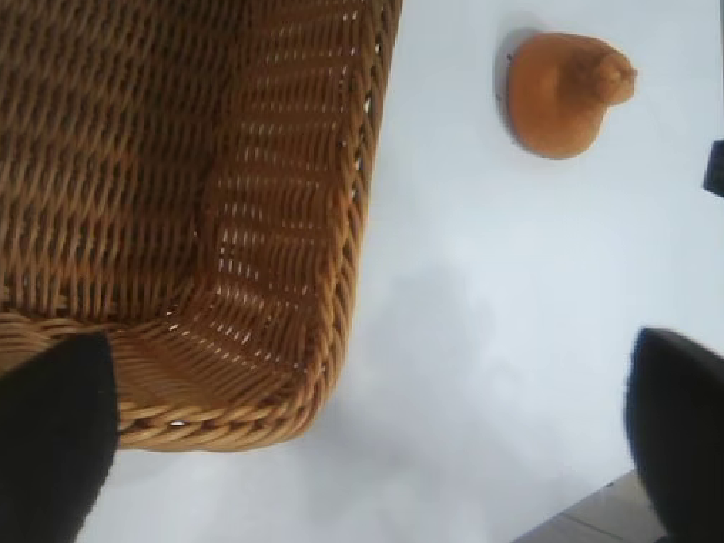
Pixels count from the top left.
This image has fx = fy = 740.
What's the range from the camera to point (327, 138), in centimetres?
The camera sees point (327, 138) at a depth of 28.5 centimetres.
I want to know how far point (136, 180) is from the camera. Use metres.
Measured from the camera, point (136, 180) is 0.299 metres away.
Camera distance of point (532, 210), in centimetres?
In camera coordinates, point (532, 210) has a depth of 49.6 centimetres.
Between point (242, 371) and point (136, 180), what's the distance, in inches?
The distance of point (242, 371) from point (136, 180) is about 3.5 inches.
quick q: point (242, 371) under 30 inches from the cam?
yes
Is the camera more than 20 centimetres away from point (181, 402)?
yes
